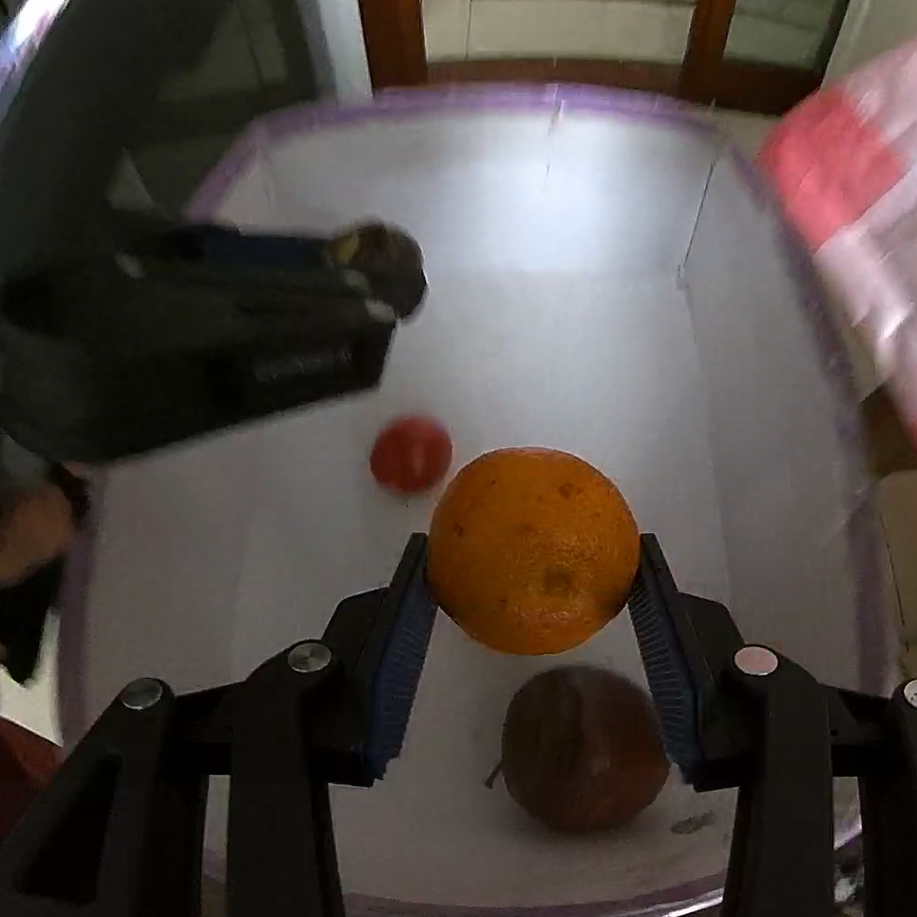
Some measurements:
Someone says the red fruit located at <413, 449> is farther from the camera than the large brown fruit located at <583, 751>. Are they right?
Yes.

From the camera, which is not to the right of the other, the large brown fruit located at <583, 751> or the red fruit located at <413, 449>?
The red fruit.

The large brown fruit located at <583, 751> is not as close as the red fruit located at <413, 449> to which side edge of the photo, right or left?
Left.

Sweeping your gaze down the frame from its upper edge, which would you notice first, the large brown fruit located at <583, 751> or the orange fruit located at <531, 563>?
The orange fruit.

